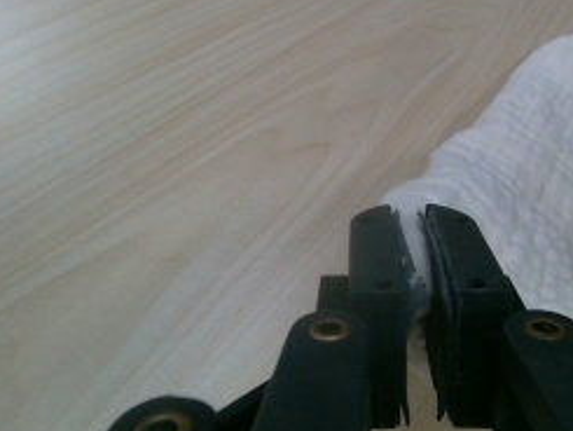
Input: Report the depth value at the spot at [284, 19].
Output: Around 27.1 cm.
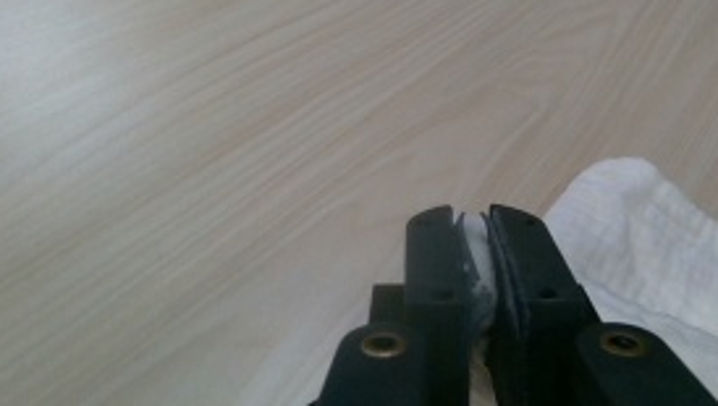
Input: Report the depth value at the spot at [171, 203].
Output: Around 24.3 cm.
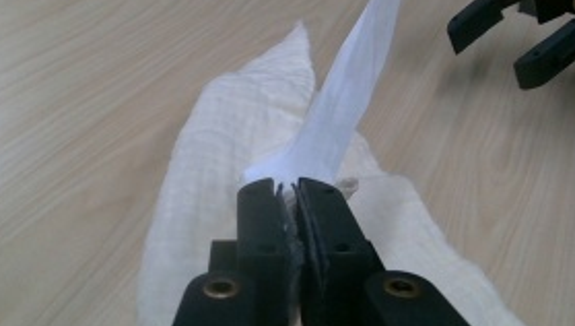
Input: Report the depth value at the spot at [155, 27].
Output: Around 33.8 cm.
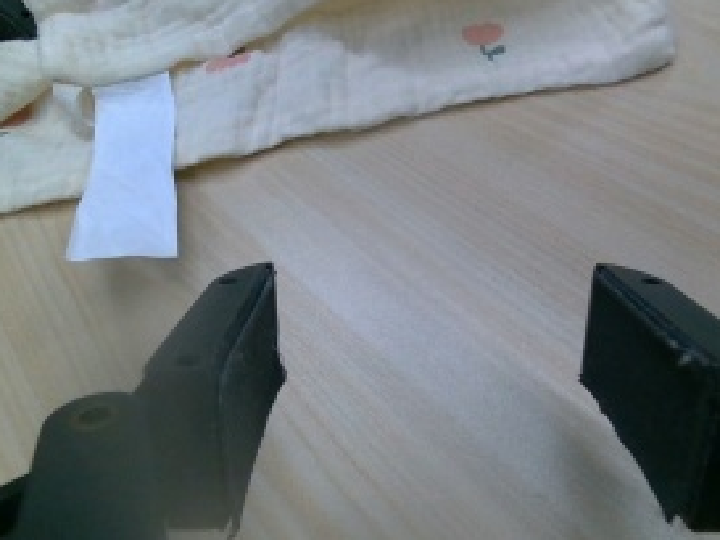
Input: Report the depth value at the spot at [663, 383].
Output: Around 7.4 cm.
